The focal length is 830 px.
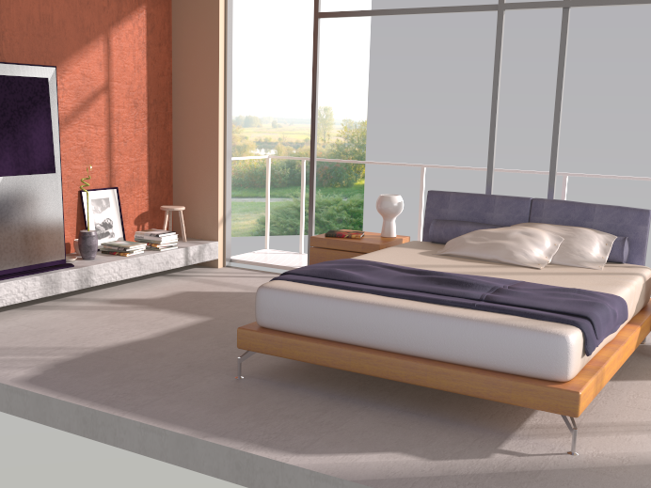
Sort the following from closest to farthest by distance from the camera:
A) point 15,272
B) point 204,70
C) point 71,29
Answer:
point 15,272 → point 71,29 → point 204,70

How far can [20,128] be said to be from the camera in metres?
6.22

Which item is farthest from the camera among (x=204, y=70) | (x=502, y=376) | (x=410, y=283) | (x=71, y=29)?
(x=204, y=70)

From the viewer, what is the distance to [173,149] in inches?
330

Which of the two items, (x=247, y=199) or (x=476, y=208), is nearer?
(x=476, y=208)

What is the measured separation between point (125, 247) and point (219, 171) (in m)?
1.36

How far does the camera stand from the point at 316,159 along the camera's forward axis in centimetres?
856

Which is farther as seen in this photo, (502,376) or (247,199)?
(247,199)

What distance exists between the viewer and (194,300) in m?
6.84

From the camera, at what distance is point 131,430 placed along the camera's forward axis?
4180 mm

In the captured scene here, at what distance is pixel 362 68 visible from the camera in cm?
2645

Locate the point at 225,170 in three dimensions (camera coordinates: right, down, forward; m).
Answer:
(-0.98, -0.72, 8.19)

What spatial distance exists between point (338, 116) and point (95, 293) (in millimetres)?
20086

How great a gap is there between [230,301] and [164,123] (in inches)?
90.8

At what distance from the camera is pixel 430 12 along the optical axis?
7.00 m

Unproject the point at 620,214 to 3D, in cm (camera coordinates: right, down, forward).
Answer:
(209, -20, 598)

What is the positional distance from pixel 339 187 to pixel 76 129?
19745mm

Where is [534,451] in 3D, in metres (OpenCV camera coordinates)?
(0.99, 0.98, 3.94)

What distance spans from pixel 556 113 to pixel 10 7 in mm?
4345

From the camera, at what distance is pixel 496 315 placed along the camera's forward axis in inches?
166

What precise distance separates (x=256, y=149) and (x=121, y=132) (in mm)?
18018

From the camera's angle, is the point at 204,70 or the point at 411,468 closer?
the point at 411,468

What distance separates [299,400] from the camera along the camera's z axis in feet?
14.9
